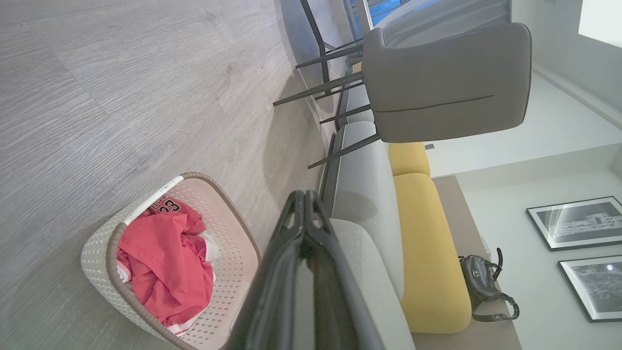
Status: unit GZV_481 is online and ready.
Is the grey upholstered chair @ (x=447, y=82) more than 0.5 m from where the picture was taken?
yep
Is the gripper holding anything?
No, the gripper doesn't appear to be holding anything.
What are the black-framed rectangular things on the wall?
They are framed black-and-white pictures.
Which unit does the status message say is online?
GZV_481
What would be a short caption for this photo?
Robot gripper in a living room
